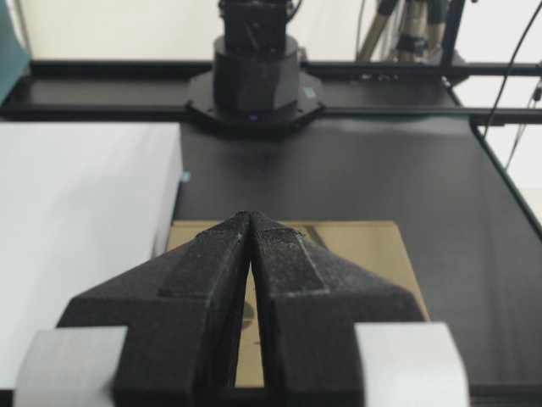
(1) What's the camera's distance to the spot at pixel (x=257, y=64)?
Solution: Depth: 23.9 inches.
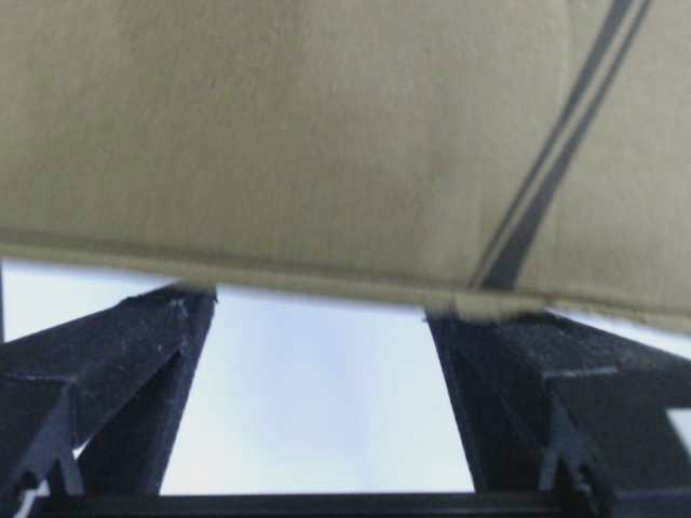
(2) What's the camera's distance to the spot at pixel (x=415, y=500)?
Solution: Depth: 3.3 inches.
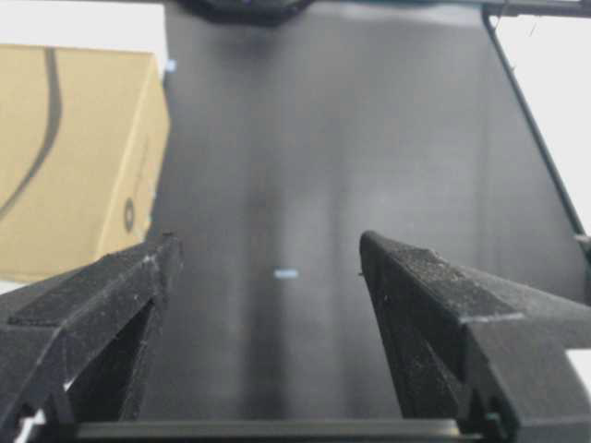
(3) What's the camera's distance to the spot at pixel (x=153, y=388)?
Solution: Depth: 15.9 inches.
